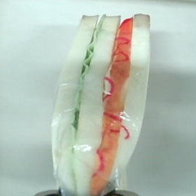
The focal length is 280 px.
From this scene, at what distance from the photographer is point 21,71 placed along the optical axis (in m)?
0.256

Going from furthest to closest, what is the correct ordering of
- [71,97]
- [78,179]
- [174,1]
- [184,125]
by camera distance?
[184,125] > [174,1] > [71,97] > [78,179]

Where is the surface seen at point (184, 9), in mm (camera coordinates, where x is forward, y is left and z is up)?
(236, -75, 78)

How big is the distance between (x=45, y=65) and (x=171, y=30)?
0.384 feet

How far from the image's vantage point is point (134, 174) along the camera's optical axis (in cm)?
27.7

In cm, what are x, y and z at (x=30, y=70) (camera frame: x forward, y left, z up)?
(25.6, 6.1, 2.5)

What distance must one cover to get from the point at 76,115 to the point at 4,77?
0.135 metres

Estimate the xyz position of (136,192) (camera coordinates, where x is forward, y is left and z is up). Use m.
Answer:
(0.282, -0.039, -0.095)

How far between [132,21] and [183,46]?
0.088 m

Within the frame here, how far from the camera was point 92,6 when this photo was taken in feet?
0.783

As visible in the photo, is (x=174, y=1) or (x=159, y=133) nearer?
(x=174, y=1)

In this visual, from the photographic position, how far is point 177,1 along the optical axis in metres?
0.234

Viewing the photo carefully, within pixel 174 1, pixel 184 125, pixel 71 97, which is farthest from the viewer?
pixel 184 125

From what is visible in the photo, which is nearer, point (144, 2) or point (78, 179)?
point (78, 179)

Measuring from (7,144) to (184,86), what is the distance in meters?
0.178

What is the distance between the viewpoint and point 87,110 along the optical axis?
14.9 centimetres

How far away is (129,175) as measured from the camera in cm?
27.7

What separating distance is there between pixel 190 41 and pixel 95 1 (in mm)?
91

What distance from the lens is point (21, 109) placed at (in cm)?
26.6

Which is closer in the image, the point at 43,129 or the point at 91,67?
the point at 91,67

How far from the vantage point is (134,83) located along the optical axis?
0.156 m

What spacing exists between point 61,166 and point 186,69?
160 millimetres

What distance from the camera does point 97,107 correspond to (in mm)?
149
